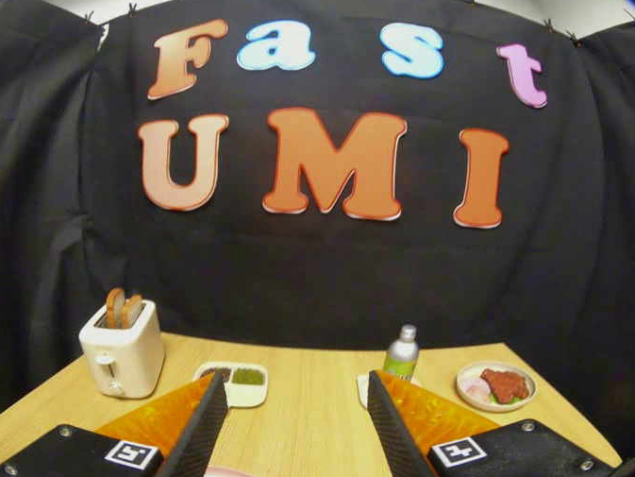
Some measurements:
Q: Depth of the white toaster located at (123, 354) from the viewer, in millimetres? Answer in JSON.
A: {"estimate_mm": 410}
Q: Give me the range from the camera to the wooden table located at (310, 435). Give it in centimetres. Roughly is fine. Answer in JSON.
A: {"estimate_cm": 41}
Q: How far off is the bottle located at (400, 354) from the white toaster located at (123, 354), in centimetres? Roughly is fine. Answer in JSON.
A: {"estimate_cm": 47}
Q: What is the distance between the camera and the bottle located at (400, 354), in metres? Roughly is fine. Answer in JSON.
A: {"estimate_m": 0.48}
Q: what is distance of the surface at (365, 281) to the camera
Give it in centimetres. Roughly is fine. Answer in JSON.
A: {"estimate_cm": 79}
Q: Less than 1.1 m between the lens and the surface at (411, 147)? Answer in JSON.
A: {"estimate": true}
